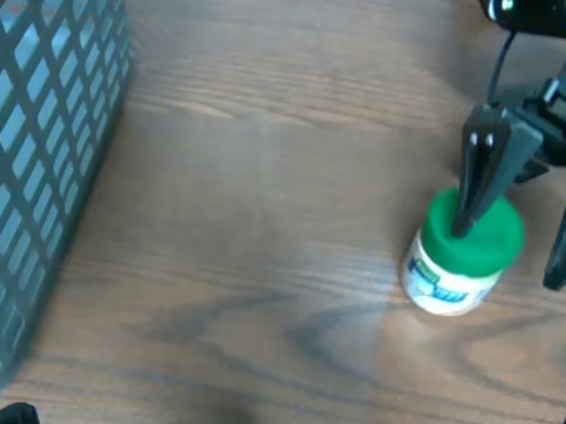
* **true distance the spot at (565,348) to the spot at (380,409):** 160 mm
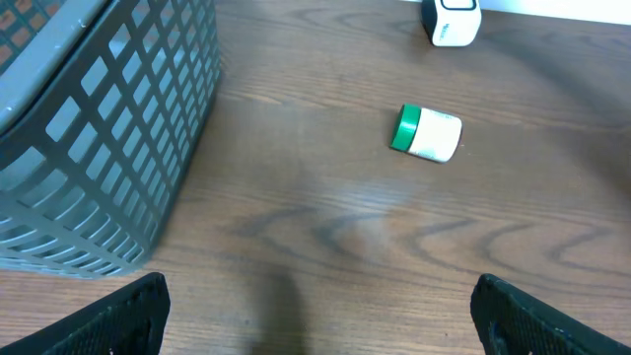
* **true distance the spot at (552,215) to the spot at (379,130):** 276 mm
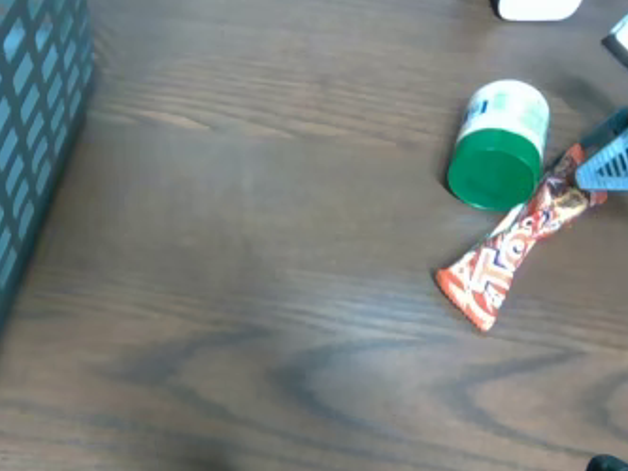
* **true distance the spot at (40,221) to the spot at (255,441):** 210 mm
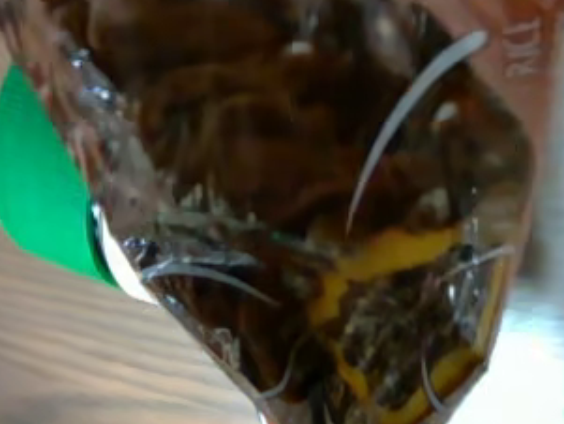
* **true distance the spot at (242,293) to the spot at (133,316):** 158 mm
